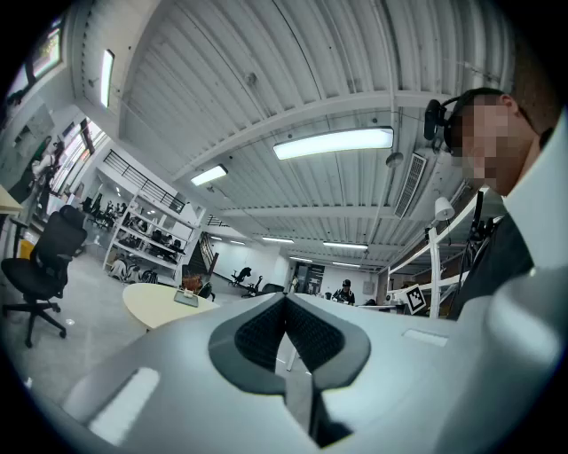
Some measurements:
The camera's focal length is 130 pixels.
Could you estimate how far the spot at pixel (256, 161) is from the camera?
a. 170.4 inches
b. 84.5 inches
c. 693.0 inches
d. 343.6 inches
b. 84.5 inches
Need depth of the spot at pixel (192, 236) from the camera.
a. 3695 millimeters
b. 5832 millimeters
a. 3695 millimeters
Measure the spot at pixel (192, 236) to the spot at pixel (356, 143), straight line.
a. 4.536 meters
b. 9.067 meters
a. 4.536 meters
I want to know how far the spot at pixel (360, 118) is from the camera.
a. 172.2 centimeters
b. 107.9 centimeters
b. 107.9 centimeters
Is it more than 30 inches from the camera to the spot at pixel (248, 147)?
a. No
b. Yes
b. Yes
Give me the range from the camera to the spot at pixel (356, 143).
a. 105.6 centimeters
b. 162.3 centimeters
a. 105.6 centimeters
